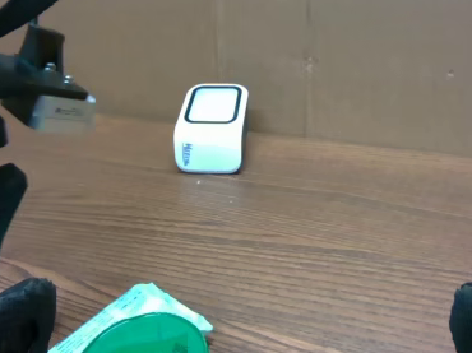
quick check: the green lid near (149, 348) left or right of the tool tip left
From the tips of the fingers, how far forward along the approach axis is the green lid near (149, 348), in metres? 0.076 metres along the approach axis.
